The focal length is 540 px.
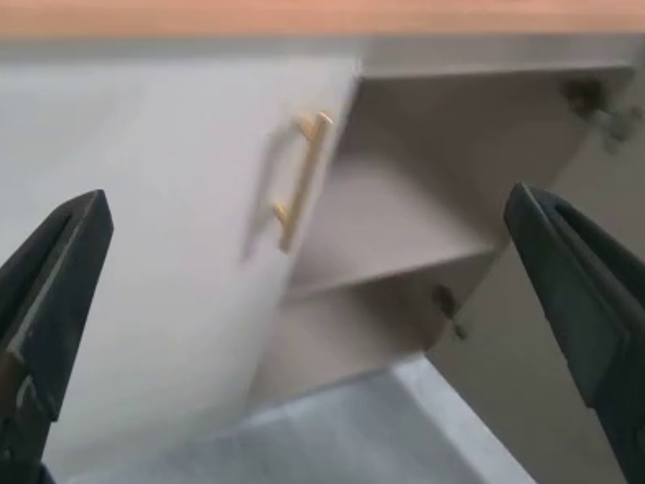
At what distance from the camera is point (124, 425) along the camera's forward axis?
65.2 centimetres

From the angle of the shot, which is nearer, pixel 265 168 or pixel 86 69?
pixel 86 69

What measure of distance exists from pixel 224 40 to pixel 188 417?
1.861ft

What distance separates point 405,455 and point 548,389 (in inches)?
12.67

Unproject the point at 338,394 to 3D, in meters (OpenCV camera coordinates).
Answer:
(0.026, 0.289, 1.035)

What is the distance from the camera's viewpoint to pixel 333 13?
308 millimetres

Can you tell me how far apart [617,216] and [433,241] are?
0.22 meters

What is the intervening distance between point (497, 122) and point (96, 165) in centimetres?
59.7

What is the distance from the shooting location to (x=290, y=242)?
46.2 cm

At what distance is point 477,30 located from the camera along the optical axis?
1.208 ft

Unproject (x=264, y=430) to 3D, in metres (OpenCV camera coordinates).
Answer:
(-0.105, 0.330, 0.941)

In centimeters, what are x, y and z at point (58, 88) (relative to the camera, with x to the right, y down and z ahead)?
(-14.3, -8.3, 27.4)

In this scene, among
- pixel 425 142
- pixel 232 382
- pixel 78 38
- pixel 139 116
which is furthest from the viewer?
pixel 425 142

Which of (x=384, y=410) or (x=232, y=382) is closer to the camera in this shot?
(x=232, y=382)

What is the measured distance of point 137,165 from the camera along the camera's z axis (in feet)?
1.14

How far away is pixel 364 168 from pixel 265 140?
45.7cm

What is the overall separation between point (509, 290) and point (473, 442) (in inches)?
16.29

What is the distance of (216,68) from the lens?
31.8cm

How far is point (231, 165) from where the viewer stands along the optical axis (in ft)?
1.28

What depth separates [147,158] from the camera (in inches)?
13.66

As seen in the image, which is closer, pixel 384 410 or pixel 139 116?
pixel 139 116

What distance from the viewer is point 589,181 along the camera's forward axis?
664mm

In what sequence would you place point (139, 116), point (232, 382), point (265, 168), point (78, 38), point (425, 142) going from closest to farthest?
point (78, 38) → point (139, 116) → point (265, 168) → point (232, 382) → point (425, 142)
